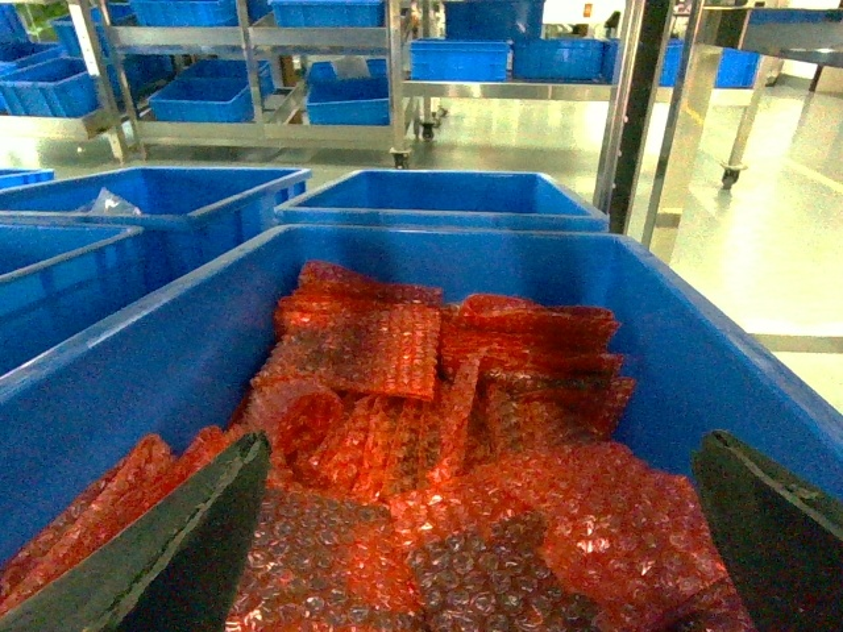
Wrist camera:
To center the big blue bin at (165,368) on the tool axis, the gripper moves 174 mm left and 114 mm down.
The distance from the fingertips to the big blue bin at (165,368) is 280 mm.
